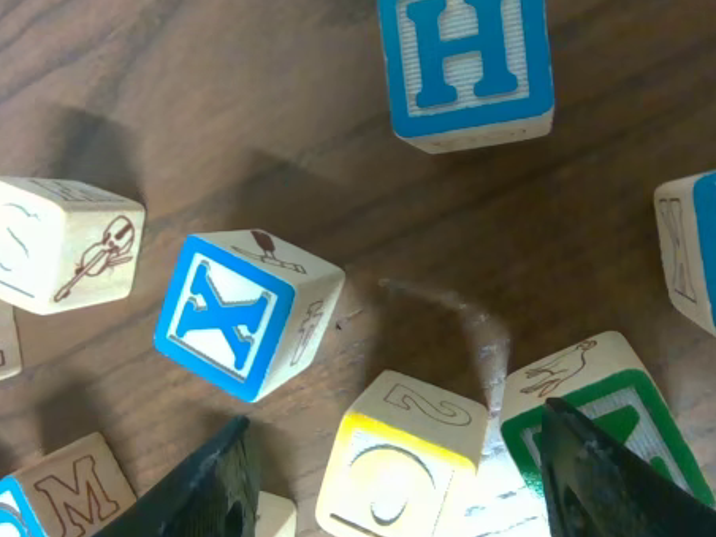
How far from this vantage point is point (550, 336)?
12.4cm

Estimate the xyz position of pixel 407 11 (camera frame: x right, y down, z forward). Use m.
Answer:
(0.010, -0.049, 0.098)

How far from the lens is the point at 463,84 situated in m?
0.095

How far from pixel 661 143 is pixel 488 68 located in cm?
4.9

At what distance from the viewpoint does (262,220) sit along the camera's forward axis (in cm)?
14.6

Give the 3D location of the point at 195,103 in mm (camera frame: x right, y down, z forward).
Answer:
(-47, -48, 150)

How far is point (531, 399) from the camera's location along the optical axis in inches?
4.29

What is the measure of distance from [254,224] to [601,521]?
0.111 m

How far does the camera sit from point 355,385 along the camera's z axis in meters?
0.142

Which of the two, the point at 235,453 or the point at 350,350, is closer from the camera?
the point at 235,453

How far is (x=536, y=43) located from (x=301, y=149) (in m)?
0.070

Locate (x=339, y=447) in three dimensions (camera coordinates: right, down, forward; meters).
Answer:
(-0.004, 0.039, 0.111)

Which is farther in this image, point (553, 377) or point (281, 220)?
point (281, 220)

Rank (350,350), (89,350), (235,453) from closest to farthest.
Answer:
(235,453) < (350,350) < (89,350)

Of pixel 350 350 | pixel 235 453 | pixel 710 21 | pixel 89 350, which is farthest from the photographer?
pixel 89 350

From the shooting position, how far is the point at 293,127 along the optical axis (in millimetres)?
141

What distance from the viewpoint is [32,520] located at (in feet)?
0.475

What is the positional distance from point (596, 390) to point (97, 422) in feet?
0.506

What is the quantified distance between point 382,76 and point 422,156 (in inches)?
0.91

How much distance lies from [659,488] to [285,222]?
0.354 feet

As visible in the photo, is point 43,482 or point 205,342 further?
point 43,482

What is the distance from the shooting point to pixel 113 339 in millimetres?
167

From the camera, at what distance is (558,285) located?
122mm
